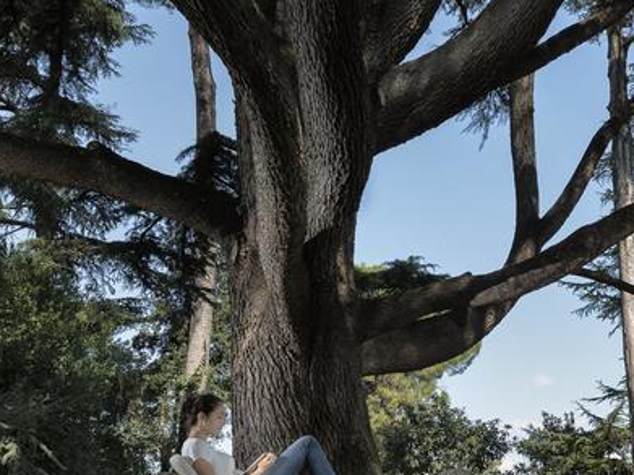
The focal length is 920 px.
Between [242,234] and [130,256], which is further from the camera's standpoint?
[130,256]

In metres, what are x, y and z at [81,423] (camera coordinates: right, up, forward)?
(-4.73, -3.88, 20.15)

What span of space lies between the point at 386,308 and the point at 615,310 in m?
10.0

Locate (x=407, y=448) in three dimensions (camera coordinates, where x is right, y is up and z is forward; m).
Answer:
(2.10, -4.79, 20.66)

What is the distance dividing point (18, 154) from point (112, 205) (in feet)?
9.83

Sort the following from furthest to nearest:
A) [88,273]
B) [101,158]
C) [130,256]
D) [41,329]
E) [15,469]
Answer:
[41,329]
[15,469]
[88,273]
[130,256]
[101,158]

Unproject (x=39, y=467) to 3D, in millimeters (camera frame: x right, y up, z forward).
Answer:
(-4932, -4226, 17887)

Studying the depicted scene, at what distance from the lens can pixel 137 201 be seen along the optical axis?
7952 mm

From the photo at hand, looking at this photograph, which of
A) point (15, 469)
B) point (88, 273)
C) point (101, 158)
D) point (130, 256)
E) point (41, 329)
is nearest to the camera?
point (101, 158)

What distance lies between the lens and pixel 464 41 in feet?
22.0

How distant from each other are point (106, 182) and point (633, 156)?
12.0 m

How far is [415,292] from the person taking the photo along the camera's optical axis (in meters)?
7.84

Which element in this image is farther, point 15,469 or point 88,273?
point 15,469

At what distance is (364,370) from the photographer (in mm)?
7727

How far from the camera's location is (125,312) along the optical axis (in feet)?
53.3

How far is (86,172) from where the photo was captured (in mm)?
7509

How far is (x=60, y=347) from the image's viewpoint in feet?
69.5

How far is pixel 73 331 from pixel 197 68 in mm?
7821

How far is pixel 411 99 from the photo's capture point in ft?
22.7

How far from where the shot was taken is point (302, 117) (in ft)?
19.4

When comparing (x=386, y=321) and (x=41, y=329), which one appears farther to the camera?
(x=41, y=329)

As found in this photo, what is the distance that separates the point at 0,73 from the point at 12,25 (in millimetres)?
536

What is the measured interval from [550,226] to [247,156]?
9.37 feet
